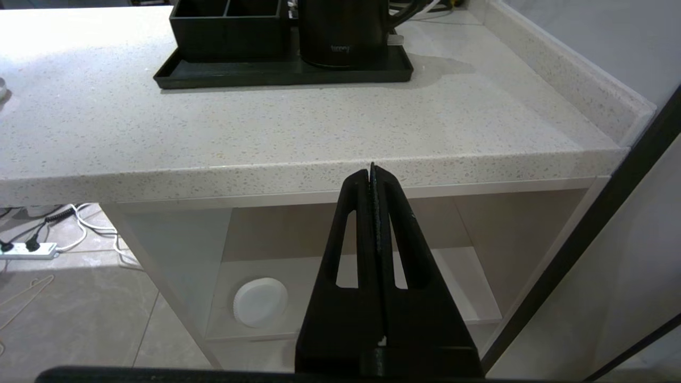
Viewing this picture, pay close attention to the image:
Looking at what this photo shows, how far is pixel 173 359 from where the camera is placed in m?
1.071

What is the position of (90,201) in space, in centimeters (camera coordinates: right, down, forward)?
(-25.0, 0.6, 33.8)

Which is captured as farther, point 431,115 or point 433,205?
point 433,205

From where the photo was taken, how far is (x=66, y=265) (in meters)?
1.271

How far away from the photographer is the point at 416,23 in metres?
0.639

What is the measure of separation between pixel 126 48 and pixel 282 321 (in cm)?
51.8

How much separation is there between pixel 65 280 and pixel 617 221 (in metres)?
1.588

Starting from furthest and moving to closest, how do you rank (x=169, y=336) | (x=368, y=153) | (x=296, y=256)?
(x=169, y=336) → (x=296, y=256) → (x=368, y=153)

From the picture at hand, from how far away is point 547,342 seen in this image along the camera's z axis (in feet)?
1.996

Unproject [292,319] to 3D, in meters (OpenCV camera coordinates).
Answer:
(-0.095, 0.234, 0.647)

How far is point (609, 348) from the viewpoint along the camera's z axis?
18.57 inches

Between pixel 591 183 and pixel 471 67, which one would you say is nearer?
pixel 591 183

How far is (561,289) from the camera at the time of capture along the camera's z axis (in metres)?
0.562

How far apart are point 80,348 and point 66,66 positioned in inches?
39.72

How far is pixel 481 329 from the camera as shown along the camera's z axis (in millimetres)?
723

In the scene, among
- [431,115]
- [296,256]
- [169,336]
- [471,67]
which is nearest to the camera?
[431,115]

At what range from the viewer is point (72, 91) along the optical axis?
0.421 m

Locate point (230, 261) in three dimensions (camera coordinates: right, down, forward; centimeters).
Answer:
(-24.4, 14.5, 74.6)

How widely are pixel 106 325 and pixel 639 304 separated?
1381 mm

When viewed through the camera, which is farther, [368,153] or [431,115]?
[431,115]

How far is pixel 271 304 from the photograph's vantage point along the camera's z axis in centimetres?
65.6

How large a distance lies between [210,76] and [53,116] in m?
0.179

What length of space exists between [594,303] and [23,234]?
1.857 meters
